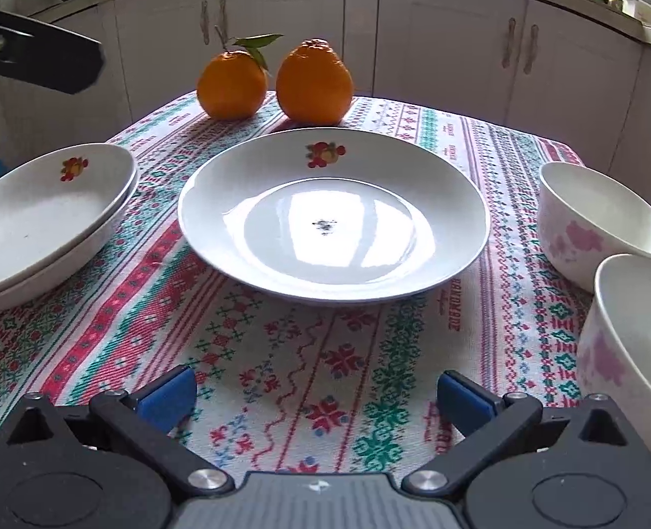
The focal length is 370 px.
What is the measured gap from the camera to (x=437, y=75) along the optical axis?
87.8cm

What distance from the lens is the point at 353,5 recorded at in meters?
0.798

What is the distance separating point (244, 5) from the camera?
0.840 meters

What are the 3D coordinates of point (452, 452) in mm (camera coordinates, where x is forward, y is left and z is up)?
(64, -25, -37)

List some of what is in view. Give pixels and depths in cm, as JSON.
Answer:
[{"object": "single plate", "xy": [331, 217], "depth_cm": 24.5}, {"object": "bowls", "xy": [632, 292], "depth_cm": 14.8}]

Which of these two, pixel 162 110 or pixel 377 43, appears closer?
pixel 162 110

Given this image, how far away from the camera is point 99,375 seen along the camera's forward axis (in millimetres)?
148

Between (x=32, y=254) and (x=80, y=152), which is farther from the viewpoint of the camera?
(x=80, y=152)

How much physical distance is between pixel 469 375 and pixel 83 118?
1.553 meters

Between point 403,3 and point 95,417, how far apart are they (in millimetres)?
1023

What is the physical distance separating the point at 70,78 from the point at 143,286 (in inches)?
5.34

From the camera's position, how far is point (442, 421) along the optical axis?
140 millimetres

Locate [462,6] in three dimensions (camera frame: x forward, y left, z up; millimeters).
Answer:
(733, -348, 657)

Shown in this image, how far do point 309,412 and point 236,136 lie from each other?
0.300 metres

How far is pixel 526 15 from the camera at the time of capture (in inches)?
27.29

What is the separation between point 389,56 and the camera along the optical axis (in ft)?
2.868

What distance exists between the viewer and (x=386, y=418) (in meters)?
0.142

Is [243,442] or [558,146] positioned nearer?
[243,442]
